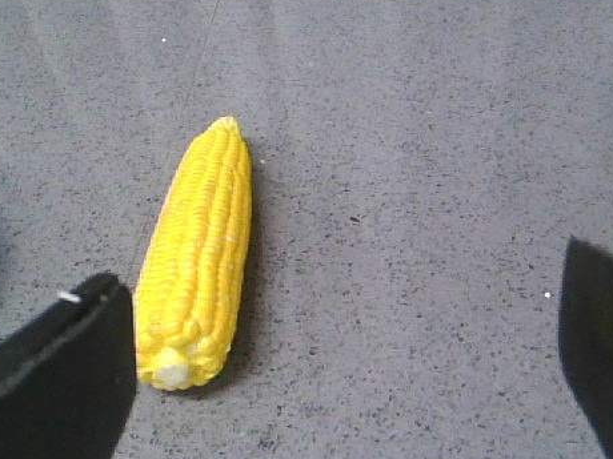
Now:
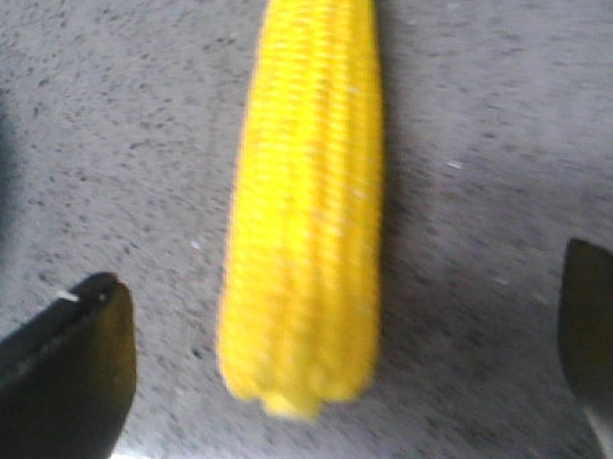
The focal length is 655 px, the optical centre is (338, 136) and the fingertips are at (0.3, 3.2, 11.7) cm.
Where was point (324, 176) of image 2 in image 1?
[206, 224]
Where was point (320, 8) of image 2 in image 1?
[214, 151]
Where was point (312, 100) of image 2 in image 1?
[203, 189]
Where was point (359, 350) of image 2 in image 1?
[221, 320]
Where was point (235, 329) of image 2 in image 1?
[138, 308]
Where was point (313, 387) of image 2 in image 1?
[187, 335]
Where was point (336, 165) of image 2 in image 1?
[215, 221]
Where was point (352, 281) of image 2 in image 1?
[219, 280]
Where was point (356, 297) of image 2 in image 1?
[221, 287]
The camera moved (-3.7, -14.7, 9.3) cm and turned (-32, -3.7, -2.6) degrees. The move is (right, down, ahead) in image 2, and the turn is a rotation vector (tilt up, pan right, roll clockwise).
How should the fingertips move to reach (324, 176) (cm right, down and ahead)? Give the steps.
In image 1: (206, 224)
Lens distortion: small
Without the rotation = (206, 224) rotated by (32, 3.7, 2.6) degrees = (246, -165)
Shift in y = -165 - 176 = -341 px
Pixels from centre = -165 - 136 = -301 px
Depth = (focal length * move down - pixels from centre * move ahead) / shift = (655 * (-14.7) - (-301) * 9.3) / (-341) = (-9628.5 - (-2799.3)) / (-341) = -6829.2 / (-341) = 20.0 cm
Right of the camera = (x - centre x) * depth / focal length = (324 - 338) * 20.0 / 655 = -0.4 cm
Down from the camera = (y - centre y) * depth / focal length = (176 - 136) * 20.0 / 655 = 1.2 cm
From the fingertips = (right, down, depth) - fingertips = (-0.4, 1.2, 20.0) - (0.3, 3.2, 11.7) = (-0.7, -2.0, 8.3) cm
Would closing now pinch that exact spot? no
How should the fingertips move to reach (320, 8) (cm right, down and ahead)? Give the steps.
In image 1: (214, 151)
Lens distortion: small
Without the rotation = (214, 151) rotated by (32, 3.7, 2.6) degrees = (251, -257)
Shift in y = -257 - 8 = -265 px
Pixels from centre = -257 - 136 = -393 px
Depth = (focal length * move down - pixels from centre * move ahead) / shift = (655 * (-14.7) - (-393) * 9.3) / (-265) = (-9628.5 - (-3654.9)) / (-265) = -5973.6 / (-265) = 22.5 cm
Right of the camera = (x - centre x) * depth / focal length = (320 - 338) * 22.5 / 655 = -0.6 cm
Down from the camera = (y - centre y) * depth / focal length = (8 - 136) * 22.5 / 655 = -4.4 cm
From the fingertips = (right, down, depth) - fingertips = (-0.6, -4.4, 22.5) - (0.3, 3.2, 11.7) = (-0.9, -7.6, 10.8) cm
Would closing now pinch that exact spot? no
